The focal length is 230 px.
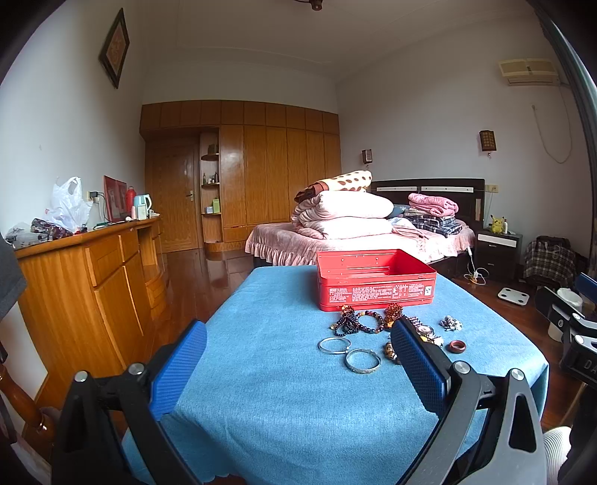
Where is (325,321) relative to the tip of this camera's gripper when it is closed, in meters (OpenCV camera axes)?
(0.049, 0.085, 0.268)

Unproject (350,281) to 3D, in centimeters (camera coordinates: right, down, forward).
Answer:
(9.6, 5.0, 41.7)

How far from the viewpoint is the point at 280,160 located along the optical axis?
3688mm

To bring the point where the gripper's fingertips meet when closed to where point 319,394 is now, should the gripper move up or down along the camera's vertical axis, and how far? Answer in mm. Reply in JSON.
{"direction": "down", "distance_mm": 126}

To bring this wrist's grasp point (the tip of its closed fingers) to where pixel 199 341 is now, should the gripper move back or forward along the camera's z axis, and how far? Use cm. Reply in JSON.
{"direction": "back", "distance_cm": 3.6}

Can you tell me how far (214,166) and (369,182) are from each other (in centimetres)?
283.2

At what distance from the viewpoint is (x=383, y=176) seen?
331.1 cm

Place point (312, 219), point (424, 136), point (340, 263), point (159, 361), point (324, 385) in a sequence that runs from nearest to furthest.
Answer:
point (159, 361) < point (324, 385) < point (340, 263) < point (312, 219) < point (424, 136)

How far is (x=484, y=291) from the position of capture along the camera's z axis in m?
1.502

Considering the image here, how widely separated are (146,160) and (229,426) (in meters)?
4.339

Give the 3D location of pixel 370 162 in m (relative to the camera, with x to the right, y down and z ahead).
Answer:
(1.208, -1.546, 3.516)

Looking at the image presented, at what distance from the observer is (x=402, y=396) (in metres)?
0.206

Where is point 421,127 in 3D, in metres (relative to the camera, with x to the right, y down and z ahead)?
(1.703, -1.765, 2.488)

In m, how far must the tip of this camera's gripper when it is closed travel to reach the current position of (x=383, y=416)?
0.171

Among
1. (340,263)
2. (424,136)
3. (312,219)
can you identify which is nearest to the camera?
(340,263)

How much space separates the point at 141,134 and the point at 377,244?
3.811 m

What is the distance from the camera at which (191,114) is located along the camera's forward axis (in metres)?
2.872

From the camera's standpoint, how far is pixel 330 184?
4.748ft

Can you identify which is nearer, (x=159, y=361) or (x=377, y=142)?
(x=159, y=361)

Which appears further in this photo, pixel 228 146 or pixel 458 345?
pixel 228 146

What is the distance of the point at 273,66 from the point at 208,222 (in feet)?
10.336

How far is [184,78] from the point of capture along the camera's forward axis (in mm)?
2627

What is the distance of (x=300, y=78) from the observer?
11.414ft

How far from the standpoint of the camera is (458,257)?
180.7 centimetres

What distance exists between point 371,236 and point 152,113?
367.2 centimetres

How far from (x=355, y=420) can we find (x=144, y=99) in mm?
4333

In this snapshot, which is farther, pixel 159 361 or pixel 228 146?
pixel 228 146
